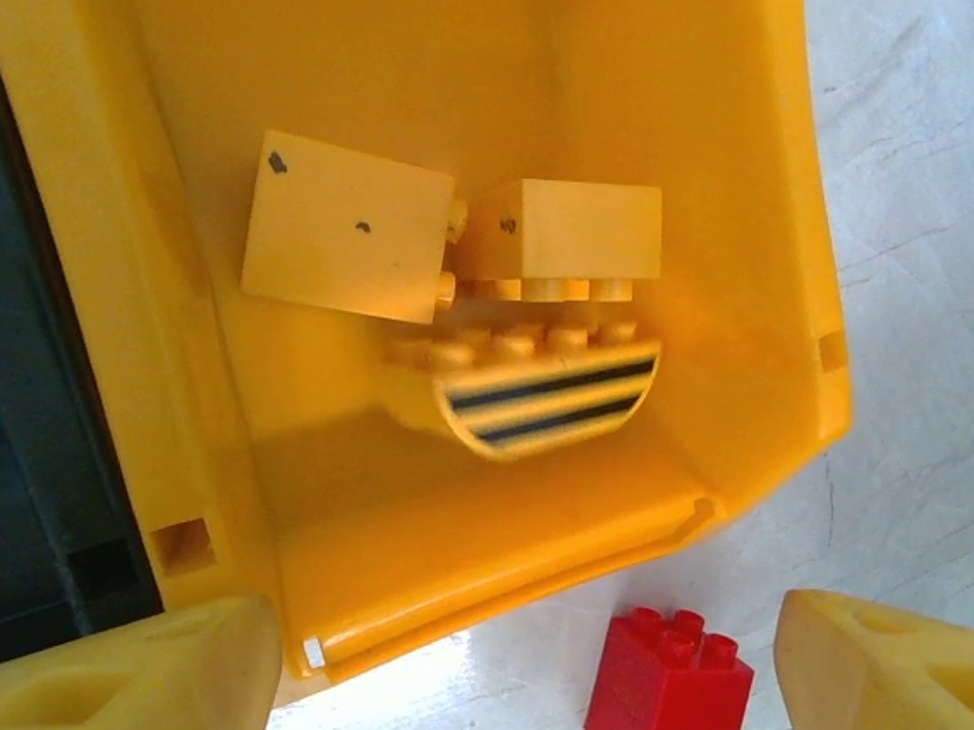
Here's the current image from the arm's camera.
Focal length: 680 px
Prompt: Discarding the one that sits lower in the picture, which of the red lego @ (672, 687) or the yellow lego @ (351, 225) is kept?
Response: The yellow lego

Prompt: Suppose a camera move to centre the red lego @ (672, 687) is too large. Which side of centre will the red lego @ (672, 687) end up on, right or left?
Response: Left

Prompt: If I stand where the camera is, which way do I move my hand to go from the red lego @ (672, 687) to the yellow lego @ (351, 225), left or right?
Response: Left

